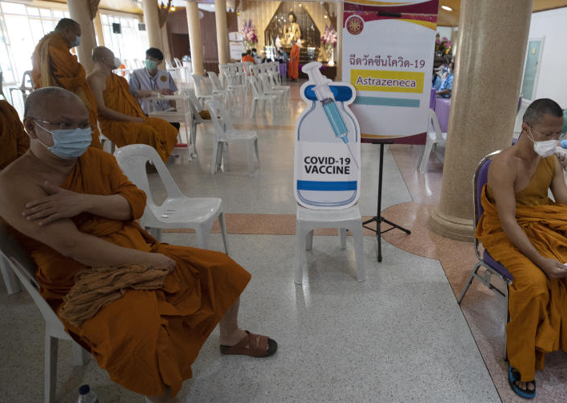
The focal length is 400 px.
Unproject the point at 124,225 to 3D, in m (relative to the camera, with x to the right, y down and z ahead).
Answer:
(-0.63, 0.10, 1.63)

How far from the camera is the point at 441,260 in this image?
8.70ft

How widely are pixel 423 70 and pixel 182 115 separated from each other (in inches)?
134

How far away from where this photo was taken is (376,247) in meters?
2.85

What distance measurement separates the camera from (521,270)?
166cm

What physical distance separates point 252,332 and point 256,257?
0.77 m

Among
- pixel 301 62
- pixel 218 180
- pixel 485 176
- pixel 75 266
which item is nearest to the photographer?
pixel 75 266

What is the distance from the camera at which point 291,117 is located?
8.27m

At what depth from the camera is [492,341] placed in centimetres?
191

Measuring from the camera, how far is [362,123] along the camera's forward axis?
2553mm

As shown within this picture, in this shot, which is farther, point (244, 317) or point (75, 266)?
point (244, 317)

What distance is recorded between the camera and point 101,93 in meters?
3.96

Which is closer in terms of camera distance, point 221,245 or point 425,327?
point 425,327

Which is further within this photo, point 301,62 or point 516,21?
point 301,62

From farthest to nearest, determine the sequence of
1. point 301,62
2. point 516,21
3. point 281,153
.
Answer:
point 301,62 → point 281,153 → point 516,21

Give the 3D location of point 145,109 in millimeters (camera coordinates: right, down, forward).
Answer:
(-1675, -1116, 5015)

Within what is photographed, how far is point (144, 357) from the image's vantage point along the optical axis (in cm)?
132

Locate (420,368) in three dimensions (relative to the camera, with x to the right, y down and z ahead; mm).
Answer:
(615, 747, 1762)

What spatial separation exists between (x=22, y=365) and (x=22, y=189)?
38.8 inches

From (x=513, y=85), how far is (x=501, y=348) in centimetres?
170

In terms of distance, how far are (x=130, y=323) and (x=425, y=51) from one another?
217cm

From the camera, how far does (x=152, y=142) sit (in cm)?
414

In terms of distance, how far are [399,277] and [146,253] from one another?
157 cm
